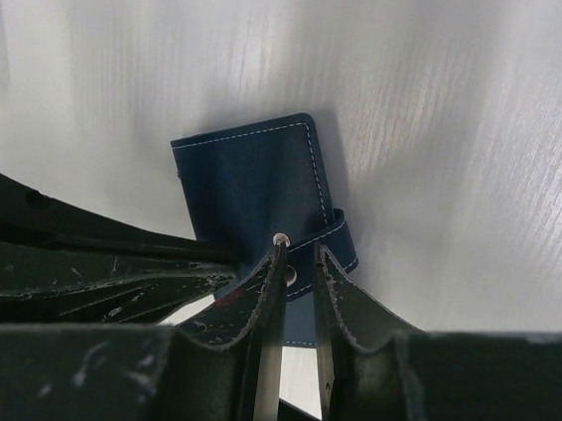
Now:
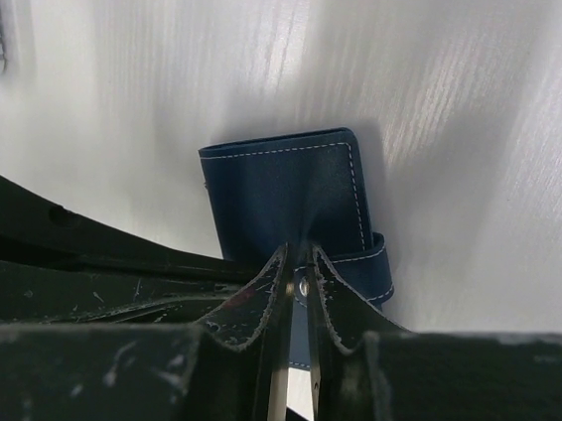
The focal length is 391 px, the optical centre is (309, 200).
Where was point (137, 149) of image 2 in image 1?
[113, 149]
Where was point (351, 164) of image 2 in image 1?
[309, 143]
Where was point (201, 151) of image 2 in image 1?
[173, 142]
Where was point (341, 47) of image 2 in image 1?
[299, 42]
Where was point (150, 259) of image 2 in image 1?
[130, 239]
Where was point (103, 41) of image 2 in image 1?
[78, 47]
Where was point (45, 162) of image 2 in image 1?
[20, 168]
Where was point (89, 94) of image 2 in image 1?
[65, 99]
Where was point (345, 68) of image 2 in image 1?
[303, 61]
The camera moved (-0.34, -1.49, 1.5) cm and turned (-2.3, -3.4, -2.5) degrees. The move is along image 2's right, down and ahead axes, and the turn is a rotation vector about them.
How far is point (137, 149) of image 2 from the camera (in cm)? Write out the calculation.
In image 1: (113, 149)
Lens distortion: small
With the camera's turn undone = (113, 149) rotated by (2.3, 3.4, 2.5) degrees = (143, 127)
Disparity in y = 127 - 149 = -22 px
Pixels from centre = 127 - 200 = -73 px
Depth = (focal length · move down - pixels from centre · move ahead) / disparity = (391 · (-1.49) - (-73) · 1.5) / (-22) = (-582.59 - (-109.5)) / (-22) = -473.09 / (-22) = 21.5 cm
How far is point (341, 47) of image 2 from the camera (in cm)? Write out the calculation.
In image 1: (299, 42)
Lens distortion: small
With the camera's turn undone = (299, 42) rotated by (2.3, 3.4, 2.5) degrees = (330, 24)
Disparity in y = 24 - 47 = -23 px
Pixels from centre = 24 - 200 = -176 px
Depth = (focal length · move down - pixels from centre · move ahead) / disparity = (391 · (-1.49) - (-176) · 1.5) / (-23) = (-582.59 - (-264)) / (-23) = -318.59 / (-23) = 13.9 cm
